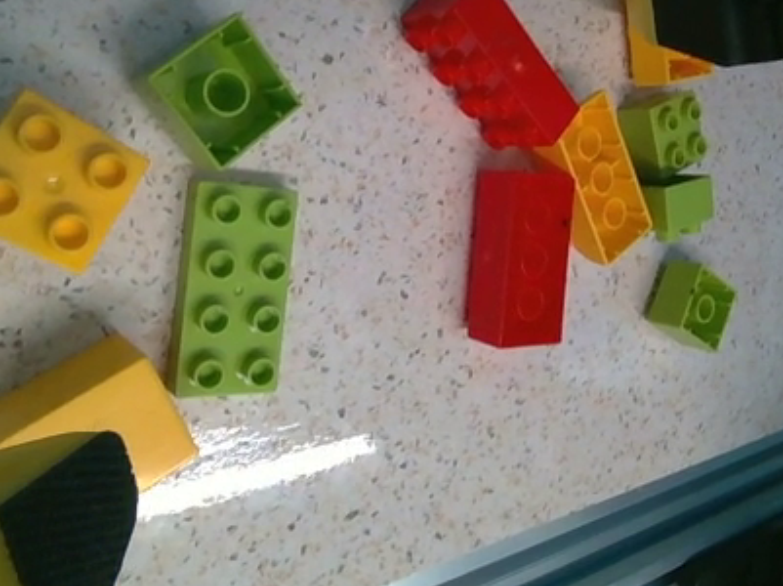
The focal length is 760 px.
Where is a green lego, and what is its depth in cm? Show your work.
Pixel: (241, 225)
Opposite edges: (221, 396), (244, 186)
Size in pixels = sqrt((244 - 221)**2 + (396 - 186)**2) = 211 px
Actual size ~ 6.3 cm
Depth = focal length * actual size / size in pixels = 760 * 6.3 / 211 = 22.7 cm
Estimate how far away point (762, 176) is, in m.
0.407
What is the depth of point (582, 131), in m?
0.294
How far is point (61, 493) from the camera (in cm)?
7.9
